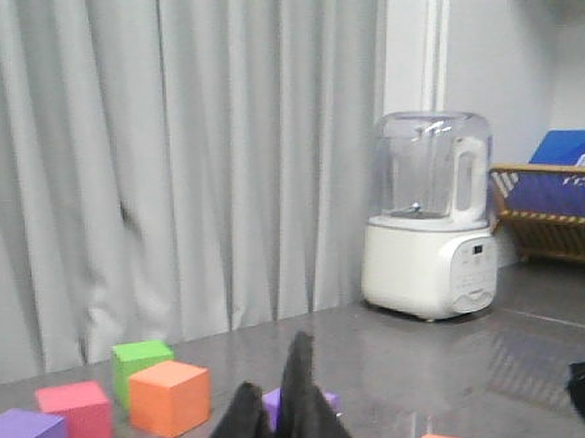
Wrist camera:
Question: How wide does the large orange cube seen at <172, 391> measure?
Answer: Approx. 8.7 cm.

